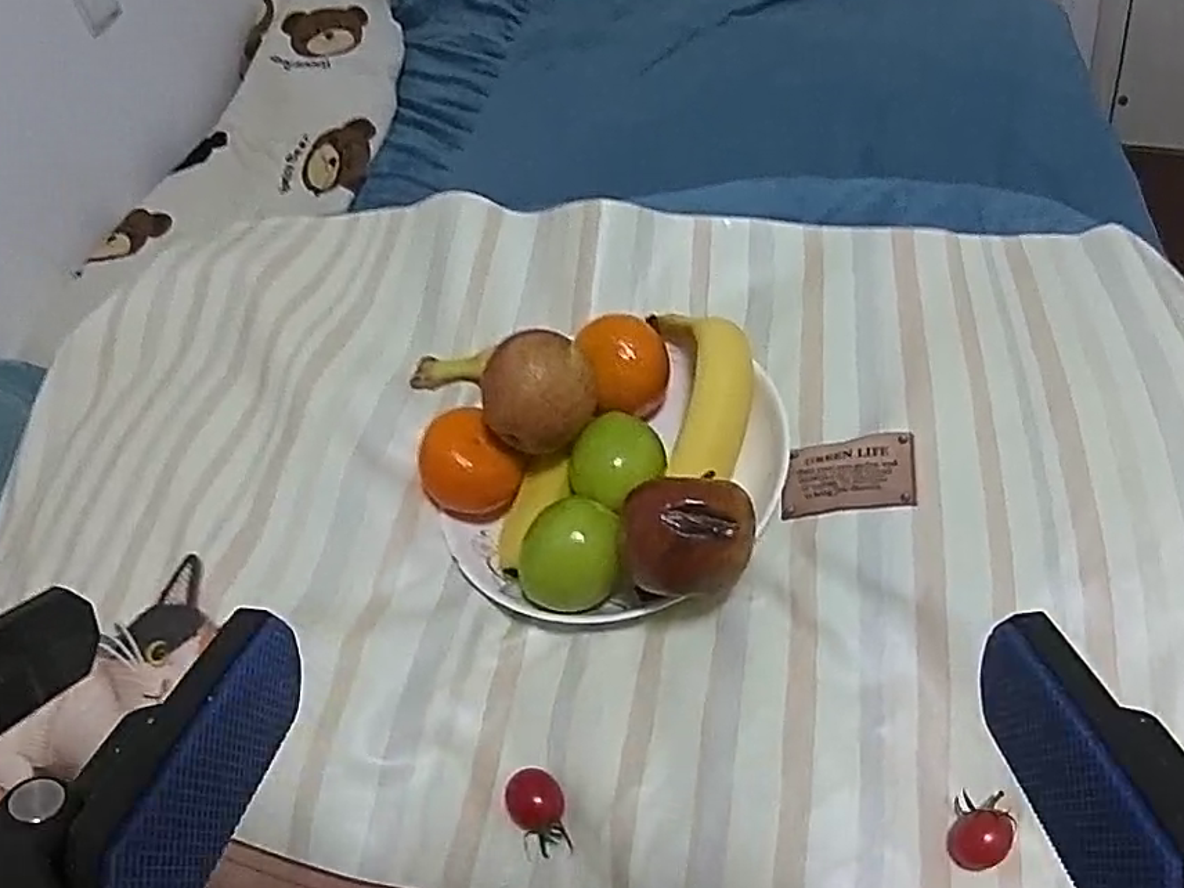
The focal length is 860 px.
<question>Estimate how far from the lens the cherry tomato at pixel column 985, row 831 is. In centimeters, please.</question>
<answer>29.1</answer>
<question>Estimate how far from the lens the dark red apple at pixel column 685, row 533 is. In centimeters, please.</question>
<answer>35.8</answer>
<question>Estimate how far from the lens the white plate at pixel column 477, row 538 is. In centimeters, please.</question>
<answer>45.7</answer>
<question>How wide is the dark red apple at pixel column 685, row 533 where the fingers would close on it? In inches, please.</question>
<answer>2.2</answer>
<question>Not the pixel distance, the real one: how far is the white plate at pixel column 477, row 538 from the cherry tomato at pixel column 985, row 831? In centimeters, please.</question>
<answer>29.8</answer>
